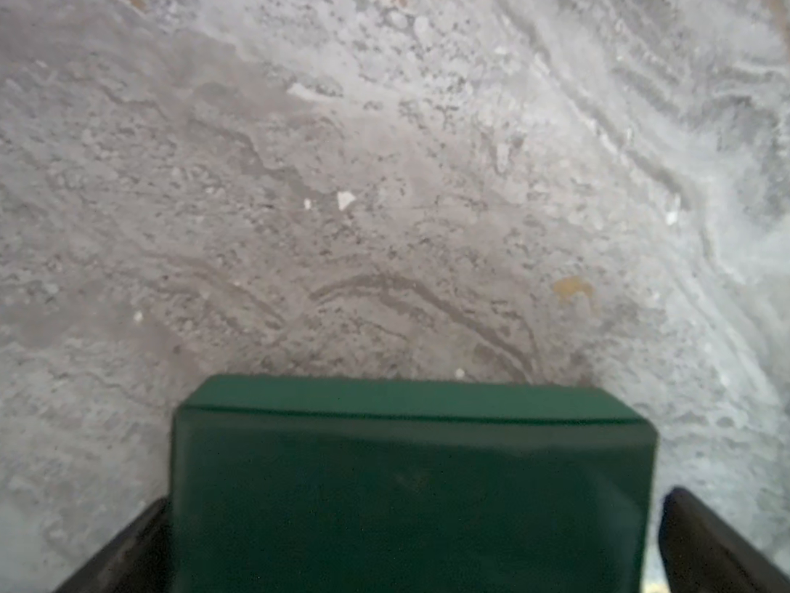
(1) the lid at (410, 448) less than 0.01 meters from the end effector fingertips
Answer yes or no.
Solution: No
